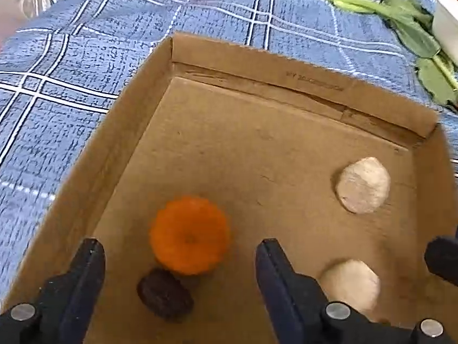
Q1. Find the distance between the shallow cardboard box and the camera. Give it in inches.
A1. 8 in

Q2. How far do you reckon the orange @ (x=189, y=234) is from the shallow cardboard box @ (x=256, y=131) (inches)?
A2. 4 in

Q3. The orange @ (x=189, y=234) — depth (inches)?
A3. 6 in

Q4. 3 in of clearance, enough for the orange @ (x=189, y=234)? Return a boolean.
A4. True

